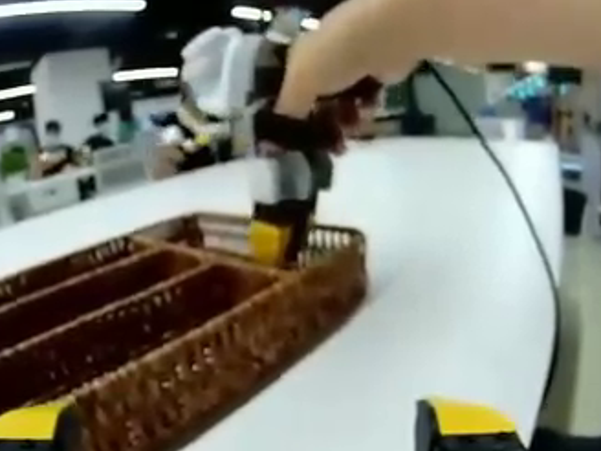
more remote of the point at (24, 266) and the point at (321, 134) = point at (24, 266)
sensor-to-point at (98, 400) distance (centimetres) = 14
viewer distance to the white tabletop at pixel (376, 341) (centimetres) = 25
closest to lens, the point at (125, 389) or the point at (513, 310) = point at (125, 389)
the point at (415, 54) depth (from camera) (centimetres) = 24
